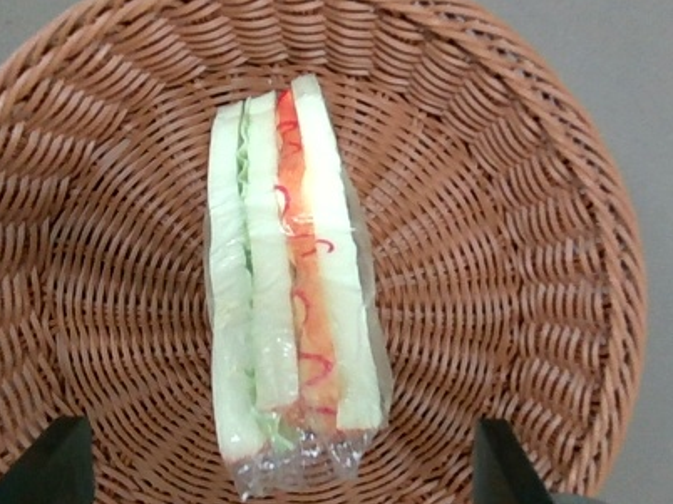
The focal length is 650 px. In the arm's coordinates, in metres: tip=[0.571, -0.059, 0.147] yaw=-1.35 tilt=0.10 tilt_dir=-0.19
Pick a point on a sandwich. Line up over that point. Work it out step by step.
Sandwich: at (295, 287)
Where the gripper would land: (289, 402)
Offset right in the picture ≈ 0.002 m
Offset up in the picture ≈ 0.028 m
Picture right, in the arm's axes = (cos(yaw), sin(yaw)) = (cos(-1.35), sin(-1.35)) = (0.219, -0.976)
Picture up, in the arm's axes = (-sin(yaw), cos(yaw)) = (0.976, 0.219)
Move = offset right * picture right + offset up * picture up = 0.002 * (0.219, -0.976) + 0.028 * (0.976, 0.219) = (0.028, 0.004) m
Goal = tip + move = (0.571, -0.059) + (0.028, 0.004) = (0.599, -0.055) m
Distance to move = sqrt(0.028^2 + 0.004^2) = 0.028 m
Lined up already (within 0.02 m)? 0.028 >= 0.02, so no
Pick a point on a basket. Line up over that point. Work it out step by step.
Basket: at (49, 245)
Where the gripper would land: (289, 402)
Offset right in the picture ≈ -0.110 m
Offset up in the picture ≈ 0.033 m
Picture right, in the arm's axes = (cos(yaw), sin(yaw)) = (cos(-1.35), sin(-1.35)) = (0.219, -0.976)
Picture up, in the arm's axes = (-sin(yaw), cos(yaw)) = (0.976, 0.219)
Move = offset right * picture right + offset up * picture up = -0.110 * (0.219, -0.976) + 0.033 * (0.976, 0.219) = (0.008, 0.115) m
Goal = tip + move = (0.571, -0.059) + (0.008, 0.115) = (0.579, 0.056) m
Distance to move = sqrt(0.008^2 + 0.115^2) = 0.115 m
Lined up already (within 0.02 m)? 0.115 >= 0.02, so no
